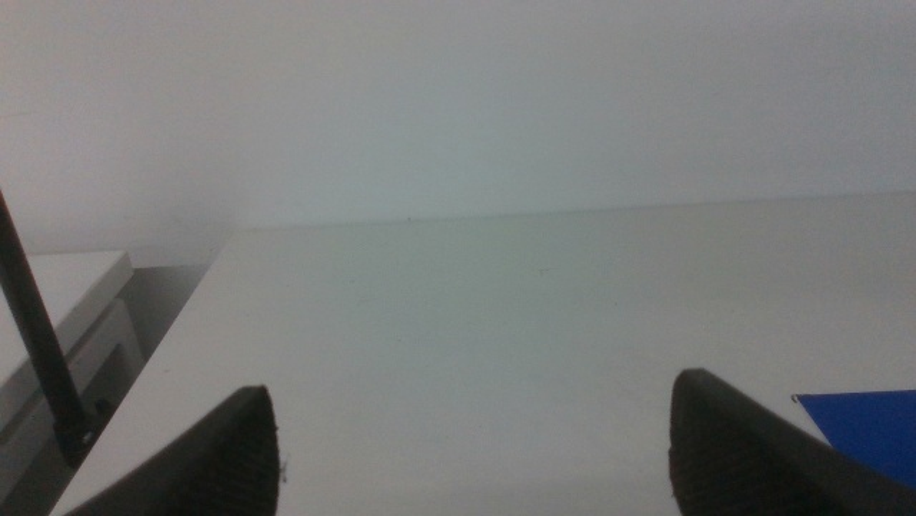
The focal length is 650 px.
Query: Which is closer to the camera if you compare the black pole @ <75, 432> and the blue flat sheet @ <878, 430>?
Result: The blue flat sheet
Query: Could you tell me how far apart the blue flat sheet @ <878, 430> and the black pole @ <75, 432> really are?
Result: 48.8 centimeters
